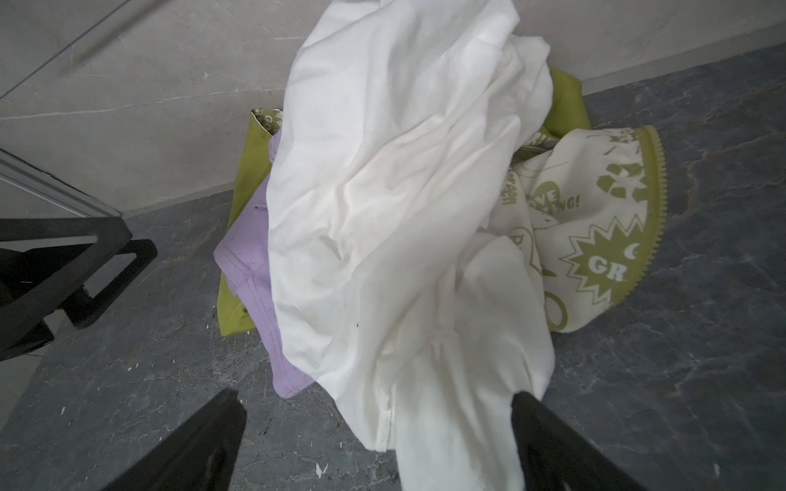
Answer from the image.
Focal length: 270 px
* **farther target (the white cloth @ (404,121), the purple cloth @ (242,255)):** the purple cloth
